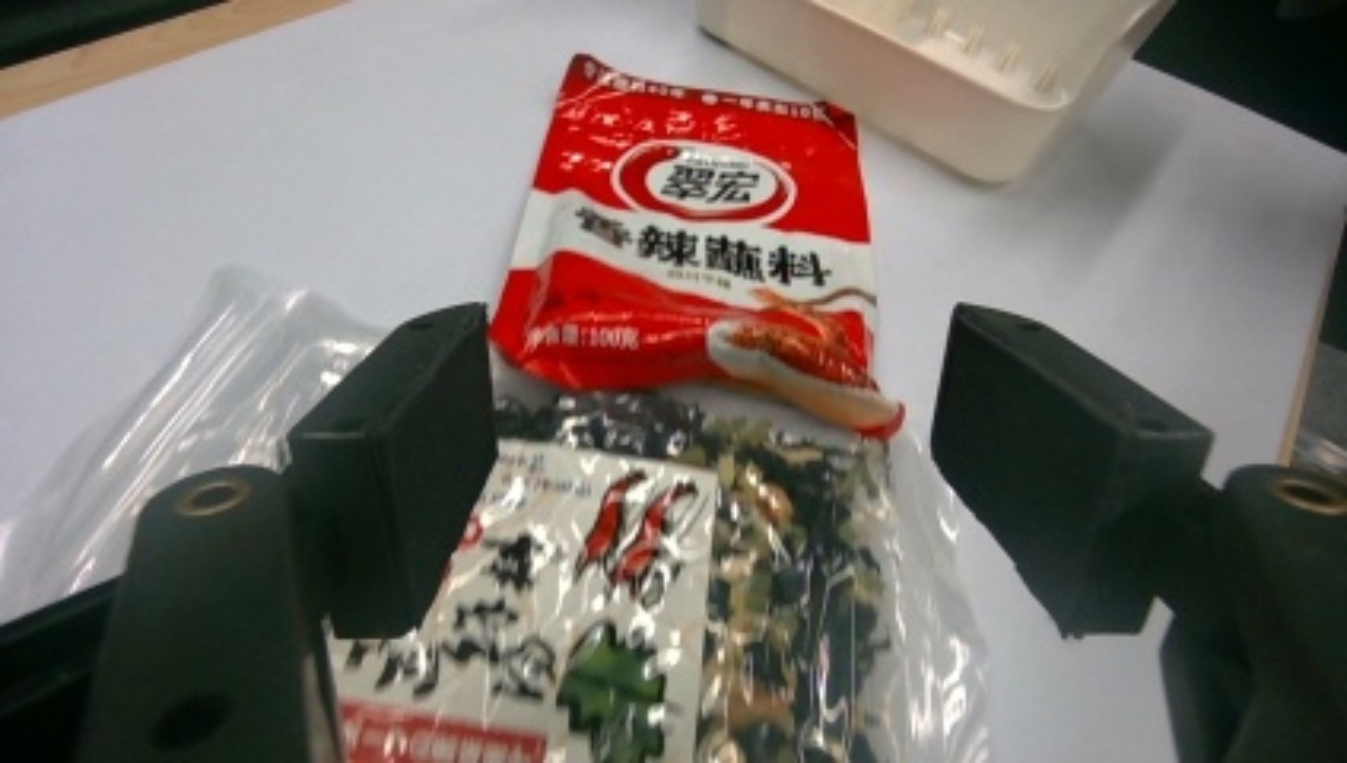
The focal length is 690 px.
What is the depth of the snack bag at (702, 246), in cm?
29.7
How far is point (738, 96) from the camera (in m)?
0.367
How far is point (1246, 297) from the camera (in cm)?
33.6
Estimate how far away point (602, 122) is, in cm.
34.5
